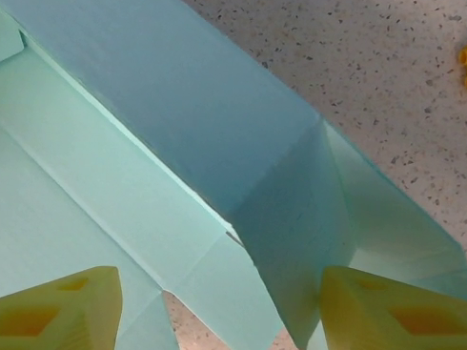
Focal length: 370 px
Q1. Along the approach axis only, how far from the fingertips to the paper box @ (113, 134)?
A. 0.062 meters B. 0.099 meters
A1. B

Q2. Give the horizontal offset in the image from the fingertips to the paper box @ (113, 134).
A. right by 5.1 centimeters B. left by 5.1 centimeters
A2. B

